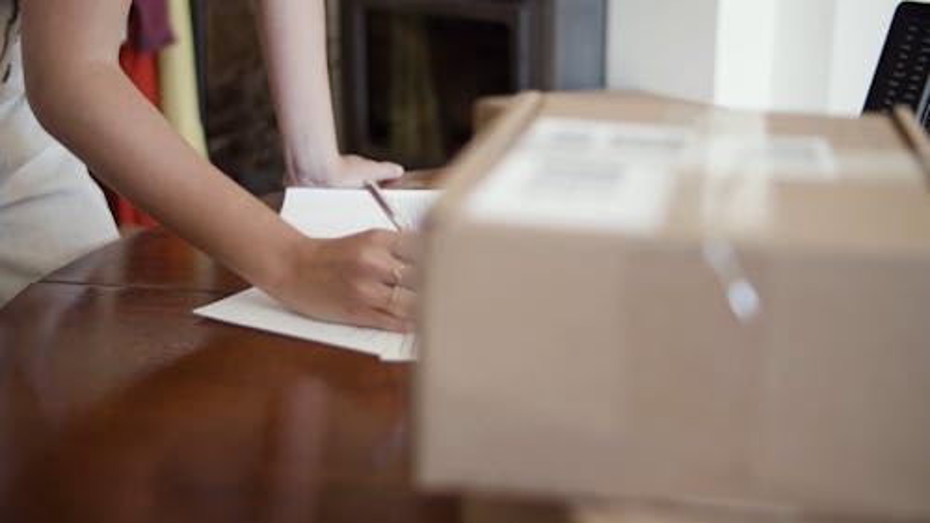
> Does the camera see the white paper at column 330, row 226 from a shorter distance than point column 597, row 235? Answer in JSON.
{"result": false}
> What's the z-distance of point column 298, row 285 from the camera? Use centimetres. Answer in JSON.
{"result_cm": 211.3}
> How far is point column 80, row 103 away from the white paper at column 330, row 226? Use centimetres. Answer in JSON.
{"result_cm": 31.8}
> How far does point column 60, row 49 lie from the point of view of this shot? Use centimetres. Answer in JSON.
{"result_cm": 218.6}
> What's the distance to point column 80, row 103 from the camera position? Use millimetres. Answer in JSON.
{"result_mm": 2170}
